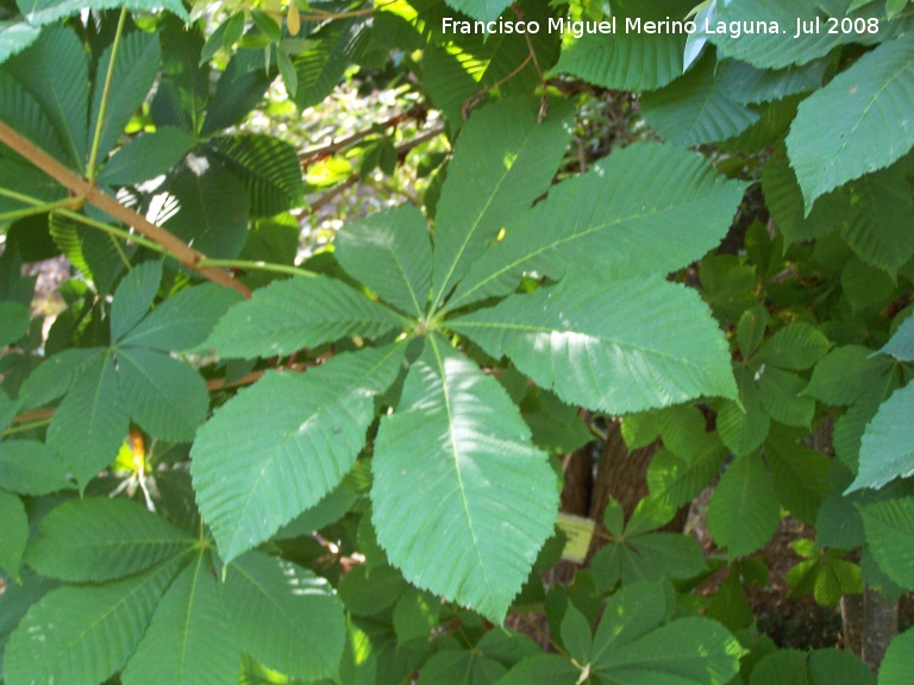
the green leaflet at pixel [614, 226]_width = 2.2 in
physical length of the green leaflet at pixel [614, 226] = 6.1 in
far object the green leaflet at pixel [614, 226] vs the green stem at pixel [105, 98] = the green stem
